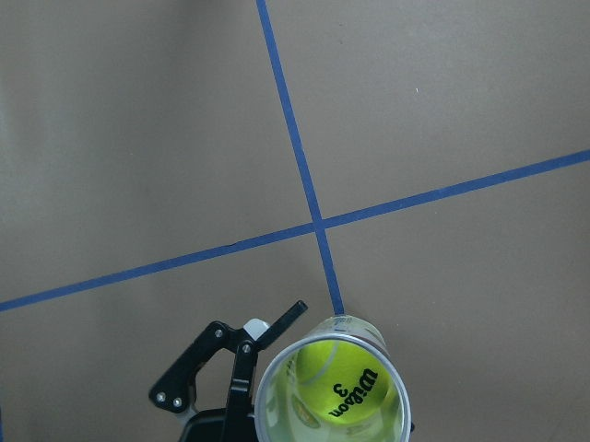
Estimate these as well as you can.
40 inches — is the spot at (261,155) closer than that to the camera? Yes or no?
Yes.
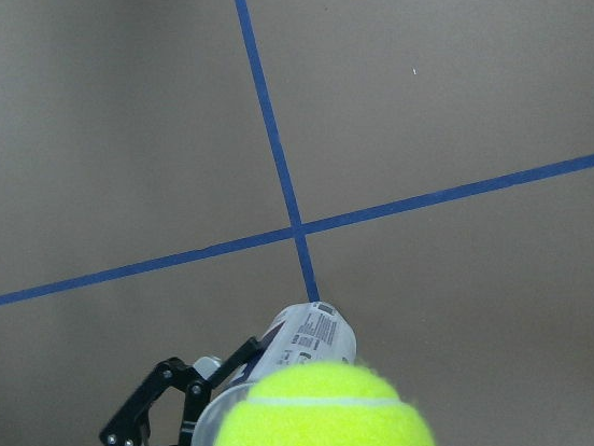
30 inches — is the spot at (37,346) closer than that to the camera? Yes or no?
Yes.
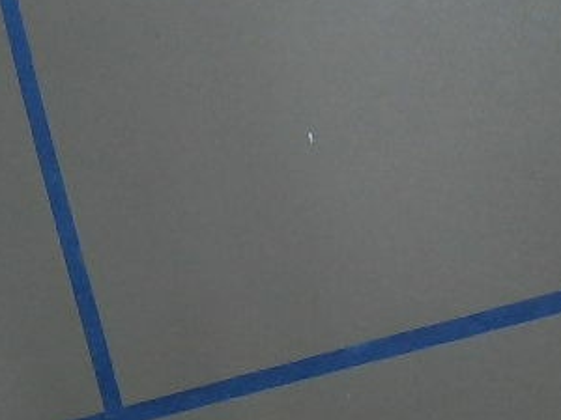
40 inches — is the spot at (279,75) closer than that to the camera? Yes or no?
Yes.
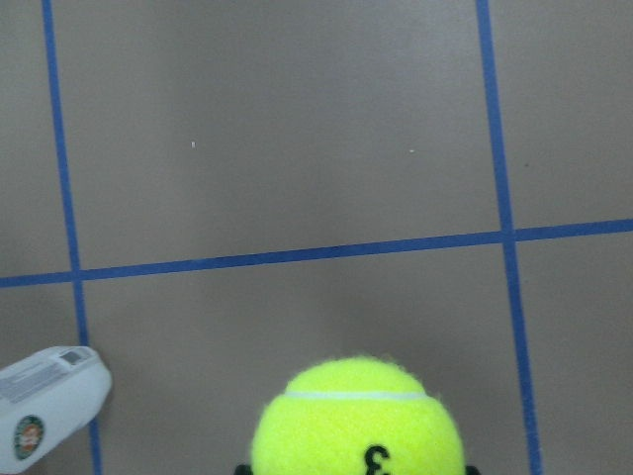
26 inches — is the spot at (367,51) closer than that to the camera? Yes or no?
Yes.
